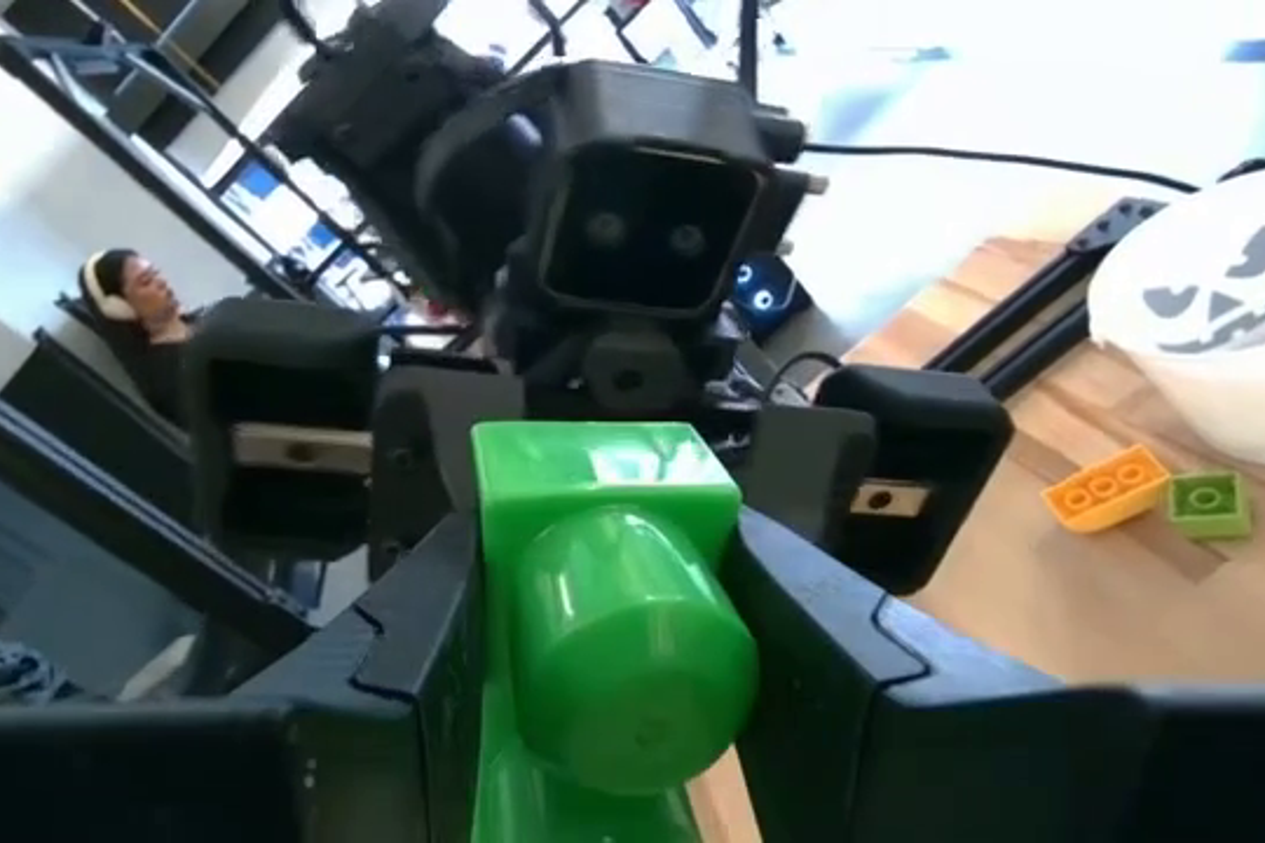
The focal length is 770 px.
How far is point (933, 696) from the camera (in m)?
0.057
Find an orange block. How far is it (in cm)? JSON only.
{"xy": [1116, 490], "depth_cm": 47.6}
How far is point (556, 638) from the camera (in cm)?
7.7
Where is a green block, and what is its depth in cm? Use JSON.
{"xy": [1209, 495], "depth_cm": 44.0}
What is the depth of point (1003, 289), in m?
0.695
